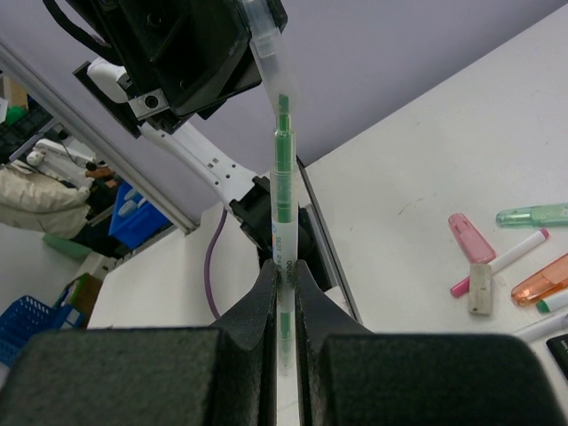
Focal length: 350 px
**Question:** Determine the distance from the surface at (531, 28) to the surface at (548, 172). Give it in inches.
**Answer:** 15.2

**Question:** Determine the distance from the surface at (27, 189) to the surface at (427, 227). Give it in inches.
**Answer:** 55.7

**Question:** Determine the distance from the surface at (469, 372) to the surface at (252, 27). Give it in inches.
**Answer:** 3.8

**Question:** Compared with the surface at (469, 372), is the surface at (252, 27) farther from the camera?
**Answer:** Yep

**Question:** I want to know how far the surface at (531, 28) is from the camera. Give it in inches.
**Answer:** 25.4

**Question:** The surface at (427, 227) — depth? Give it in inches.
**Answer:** 18.9

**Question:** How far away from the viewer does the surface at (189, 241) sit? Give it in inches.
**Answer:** 31.5

